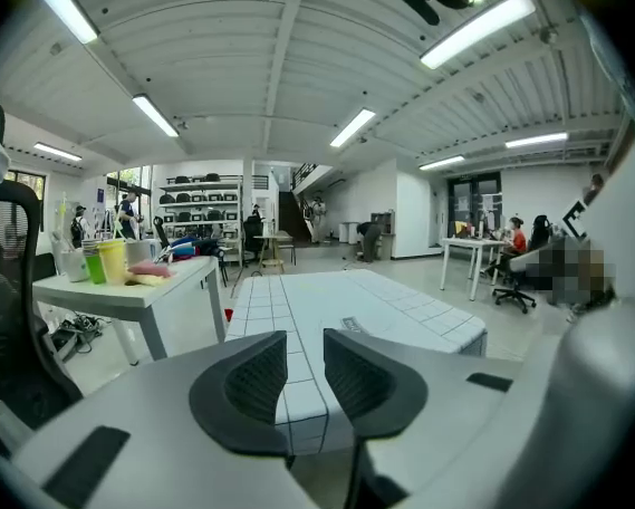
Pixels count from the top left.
camera-to-spot at pixel 453,276 distance - 297 centimeters
the spot at pixel 426,127 → the spot at pixel 232,286 length - 465 centimeters
Euclidean distance the spot at pixel 172,137 to the spot at pixel 413,275 - 565 centimeters
farther of the spot at pixel 348,277 and the spot at pixel 202,322 - the spot at pixel 202,322
the spot at pixel 413,275 range from camera - 315 centimeters
the spot at pixel 172,137 z distance from camera - 228 centimeters
depth of the spot at pixel 232,286 - 235 centimeters
